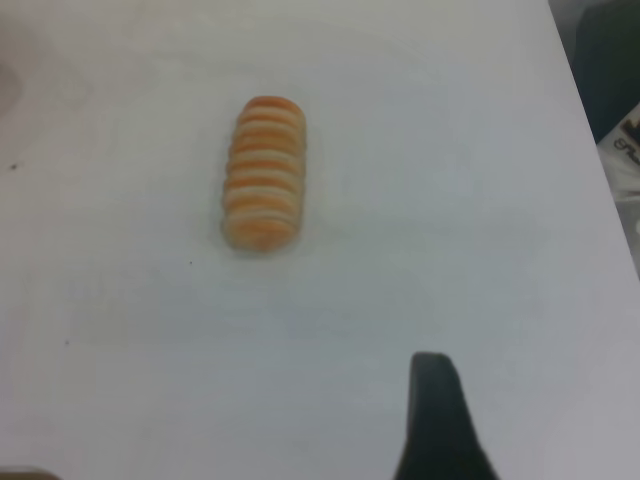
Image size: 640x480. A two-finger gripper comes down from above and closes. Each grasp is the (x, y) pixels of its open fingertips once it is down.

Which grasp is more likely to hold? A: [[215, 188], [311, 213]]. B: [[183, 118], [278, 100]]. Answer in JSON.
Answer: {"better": "A", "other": "slips"}

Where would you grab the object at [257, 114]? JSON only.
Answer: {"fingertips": [[214, 173], [316, 183]]}

